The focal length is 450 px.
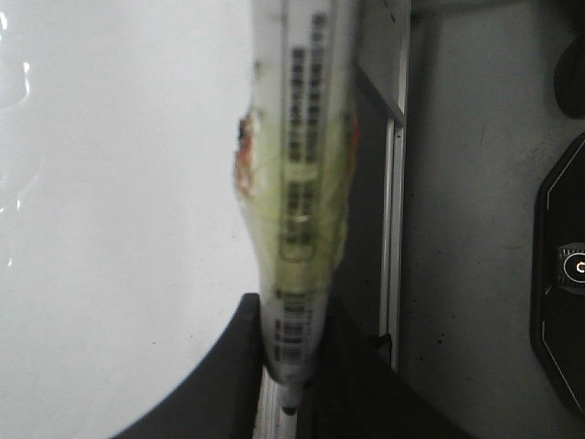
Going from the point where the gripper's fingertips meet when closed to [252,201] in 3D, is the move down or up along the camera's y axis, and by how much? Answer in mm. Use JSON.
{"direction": "up", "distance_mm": 33}

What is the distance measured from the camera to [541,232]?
34.96 inches

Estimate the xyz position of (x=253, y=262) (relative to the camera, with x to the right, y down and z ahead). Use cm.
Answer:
(-2.1, 3.3, 23.8)

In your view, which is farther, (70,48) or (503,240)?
(503,240)

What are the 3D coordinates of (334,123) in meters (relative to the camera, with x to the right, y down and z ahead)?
(0.006, -0.011, 0.063)

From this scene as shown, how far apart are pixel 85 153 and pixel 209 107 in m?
0.066

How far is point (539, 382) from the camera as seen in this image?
875mm

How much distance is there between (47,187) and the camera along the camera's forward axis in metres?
0.218

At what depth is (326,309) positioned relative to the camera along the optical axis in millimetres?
101

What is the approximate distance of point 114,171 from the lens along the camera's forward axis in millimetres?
226

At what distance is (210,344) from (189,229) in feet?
0.194

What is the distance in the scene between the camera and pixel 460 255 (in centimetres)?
97.0

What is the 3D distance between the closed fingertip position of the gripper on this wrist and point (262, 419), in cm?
13.8

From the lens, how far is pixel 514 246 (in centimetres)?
93.2

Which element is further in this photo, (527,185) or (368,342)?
(527,185)

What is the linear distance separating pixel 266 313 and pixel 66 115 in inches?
7.12

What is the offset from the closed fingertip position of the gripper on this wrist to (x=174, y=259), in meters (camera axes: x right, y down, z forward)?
(-0.060, -0.004, 0.112)

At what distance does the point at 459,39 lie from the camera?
1.029 meters

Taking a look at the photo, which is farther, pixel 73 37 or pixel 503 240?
pixel 503 240

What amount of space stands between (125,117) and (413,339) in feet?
2.958

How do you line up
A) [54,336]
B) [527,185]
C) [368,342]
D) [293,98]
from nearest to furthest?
[293,98] → [368,342] → [54,336] → [527,185]

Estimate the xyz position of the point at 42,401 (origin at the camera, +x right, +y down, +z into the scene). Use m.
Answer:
(-0.115, 0.091, 0.208)

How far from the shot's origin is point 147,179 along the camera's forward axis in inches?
9.04

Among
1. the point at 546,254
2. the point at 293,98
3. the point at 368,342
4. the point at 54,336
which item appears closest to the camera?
the point at 293,98

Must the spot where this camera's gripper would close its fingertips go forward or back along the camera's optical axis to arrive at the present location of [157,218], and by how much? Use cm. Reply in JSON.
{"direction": "forward", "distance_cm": 11.3}
